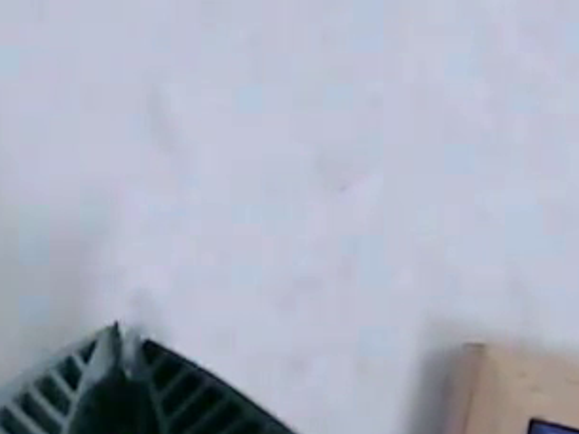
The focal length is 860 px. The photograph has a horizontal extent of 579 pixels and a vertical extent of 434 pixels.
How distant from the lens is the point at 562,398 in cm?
13.3

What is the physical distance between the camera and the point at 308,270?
0.447ft

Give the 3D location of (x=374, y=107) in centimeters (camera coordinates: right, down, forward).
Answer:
(1.4, -1.8, 14.2)

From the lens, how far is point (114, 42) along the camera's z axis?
134mm

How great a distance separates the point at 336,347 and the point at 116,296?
35mm

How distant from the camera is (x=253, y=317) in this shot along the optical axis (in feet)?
0.438

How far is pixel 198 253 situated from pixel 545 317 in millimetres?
55

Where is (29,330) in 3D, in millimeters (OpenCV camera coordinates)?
(-39, 17, 126)

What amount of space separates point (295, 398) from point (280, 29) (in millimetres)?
58

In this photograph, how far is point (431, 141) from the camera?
143 millimetres

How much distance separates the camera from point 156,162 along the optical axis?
0.133 metres

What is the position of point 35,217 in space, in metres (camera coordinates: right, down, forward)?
(-0.039, 0.000, 0.128)

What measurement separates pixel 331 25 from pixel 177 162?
0.034m

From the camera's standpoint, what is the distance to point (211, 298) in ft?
0.434

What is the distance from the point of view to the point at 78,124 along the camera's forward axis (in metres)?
0.131

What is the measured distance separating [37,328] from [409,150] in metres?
0.065

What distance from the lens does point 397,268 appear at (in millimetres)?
139
